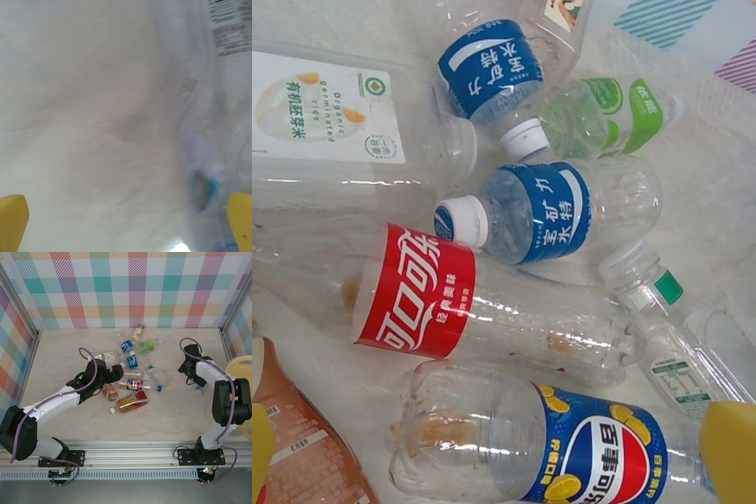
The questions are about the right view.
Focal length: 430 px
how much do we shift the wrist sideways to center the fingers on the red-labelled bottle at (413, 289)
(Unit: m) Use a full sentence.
The sideways correction needed to align the end effector with the red-labelled bottle at (413, 289) is 0.031 m left.
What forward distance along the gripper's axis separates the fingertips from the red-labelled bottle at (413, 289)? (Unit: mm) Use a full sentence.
For the fingertips to be even with the red-labelled bottle at (413, 289), the arm must advance 102 mm.
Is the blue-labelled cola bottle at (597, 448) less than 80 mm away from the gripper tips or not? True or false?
false
